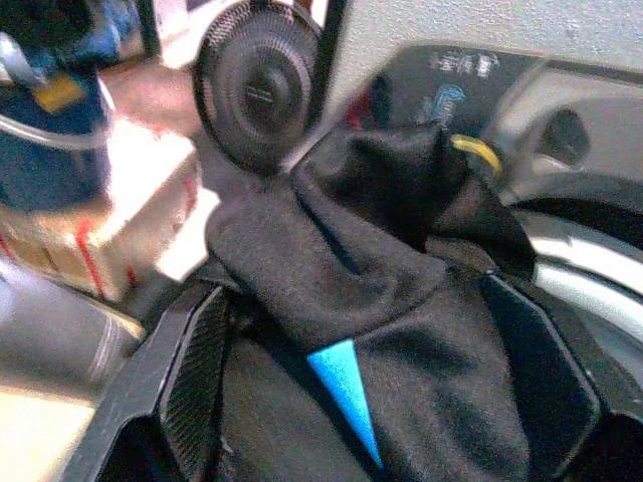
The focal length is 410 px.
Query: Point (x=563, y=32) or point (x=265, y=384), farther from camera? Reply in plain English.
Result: I'd go with point (x=563, y=32).
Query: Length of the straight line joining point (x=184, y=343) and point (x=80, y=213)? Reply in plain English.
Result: About 1.064 m, straight-line.
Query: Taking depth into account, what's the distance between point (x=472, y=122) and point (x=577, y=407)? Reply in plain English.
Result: ~0.230 m
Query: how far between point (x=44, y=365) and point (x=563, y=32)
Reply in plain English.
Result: Roughly 0.571 m in a straight line.
